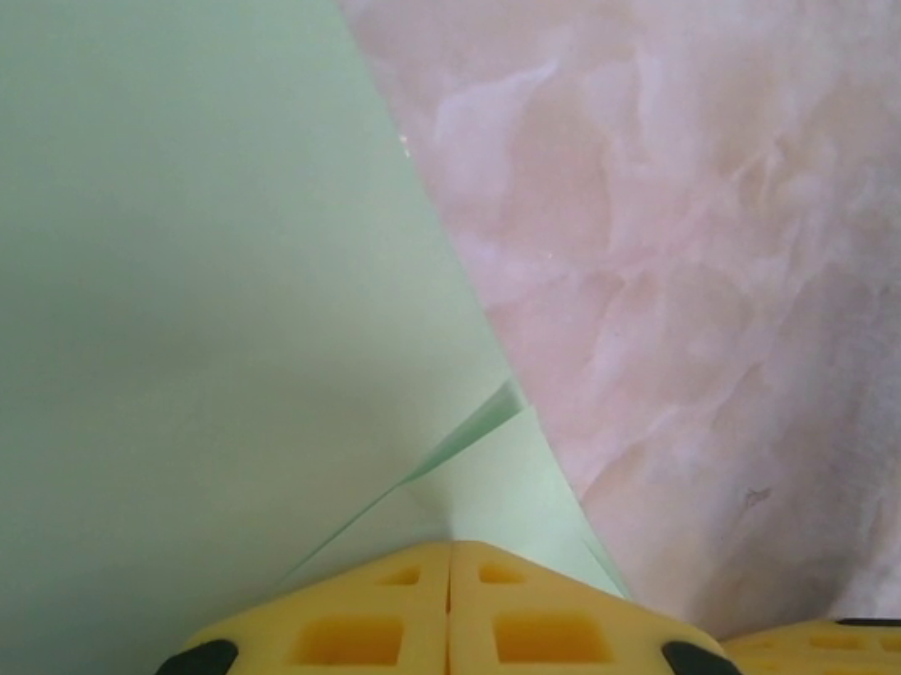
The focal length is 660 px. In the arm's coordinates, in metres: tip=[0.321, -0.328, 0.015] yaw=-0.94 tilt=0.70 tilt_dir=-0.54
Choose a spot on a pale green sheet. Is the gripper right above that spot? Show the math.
Pale green sheet: pixel (202, 329)
Going straight down, the gripper lands at: (448, 572)
Gap right in the image: about -0.032 m
Gap up in the image: about 0.038 m
Image right, in the arm's axes = (cos(yaw), sin(yaw)) = (cos(-0.94), sin(-0.94)) = (0.590, -0.808)
Image up, in the arm's axes = (-sin(yaw), cos(yaw)) = (0.808, 0.590)
Move = gap right * image right + gap up * image up = -0.032 * (0.590, -0.808) + 0.038 * (0.808, 0.590) = (0.012, 0.048) m
Target = tip + move = (0.321, -0.328) + (0.012, 0.048) = (0.333, -0.280) m
Distance to move = sqrt(0.012^2 + 0.048^2) = 0.049 m
Lined up (within 0.02 m)? 0.049 >= 0.02, so no
